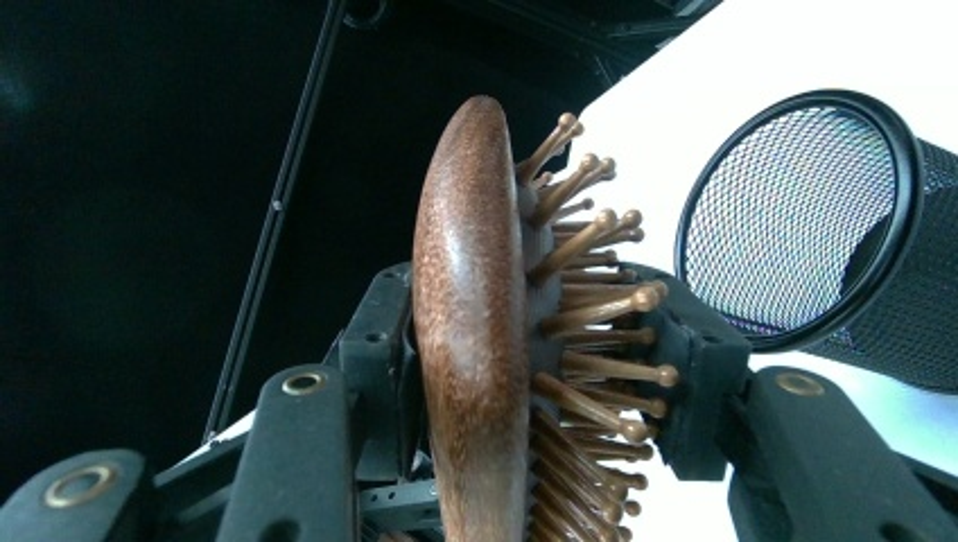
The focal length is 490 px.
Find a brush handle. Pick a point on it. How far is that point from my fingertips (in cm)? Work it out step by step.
Where the fingertips would meet: at (517, 298), depth ≈ 11.2 cm
Brush handle: at (466, 249), depth ≈ 7.0 cm
Ahead = object depth - fingertip depth = 7.0 - 11.2 = -4.2 cm
Right of the fingertips ≈ -1.0 cm
Down from the fingertips ≈ -0.9 cm
Total distance = √(ahead² + right² + down²) = √((-4.2)² + (-1.0)² + (-0.9)²) = 4.4 cm
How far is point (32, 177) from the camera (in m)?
1.079
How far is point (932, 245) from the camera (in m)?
0.192
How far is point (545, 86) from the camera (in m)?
1.515
